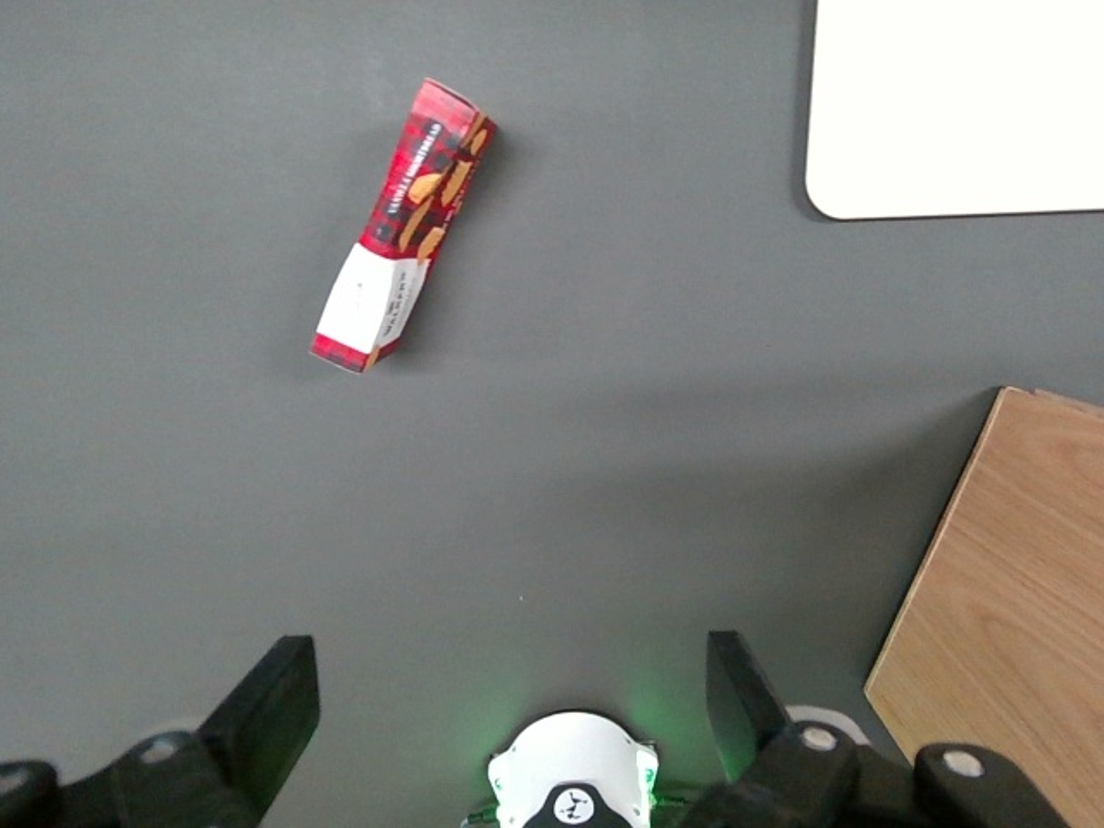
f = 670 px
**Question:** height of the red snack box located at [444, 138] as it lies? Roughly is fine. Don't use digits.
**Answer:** Nine centimetres

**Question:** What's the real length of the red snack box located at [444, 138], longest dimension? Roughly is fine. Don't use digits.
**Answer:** Twenty-two centimetres

